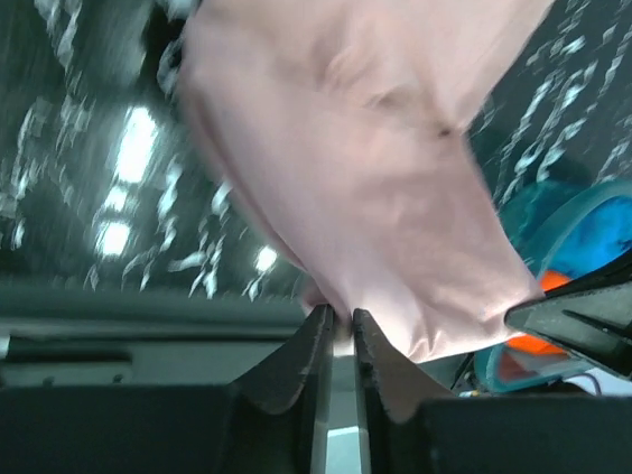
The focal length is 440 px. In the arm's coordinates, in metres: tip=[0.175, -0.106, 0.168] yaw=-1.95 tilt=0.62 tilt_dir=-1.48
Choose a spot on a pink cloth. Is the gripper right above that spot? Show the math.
Pink cloth: at (331, 96)
Going straight down, the gripper lands at: (200, 157)
Offset right in the image ~ 0.083 m
Offset up in the image ~ 0.029 m
Image right, in the arm's axes = (cos(yaw), sin(yaw)) = (cos(-1.95), sin(-1.95)) = (-0.370, -0.929)
Image up, in the arm's axes = (-sin(yaw), cos(yaw)) = (0.929, -0.370)
Move = offset right * image right + offset up * image up = 0.083 * (-0.370, -0.929) + 0.029 * (0.929, -0.370) = (-0.004, -0.088) m
Target = tip + move = (0.175, -0.106) + (-0.004, -0.088) = (0.171, -0.194) m
Length of the move = sqrt((-0.004)**2 + (-0.088)**2) = 0.088 m
Lined up (within 0.02 m)? 0.088 >= 0.02, so no
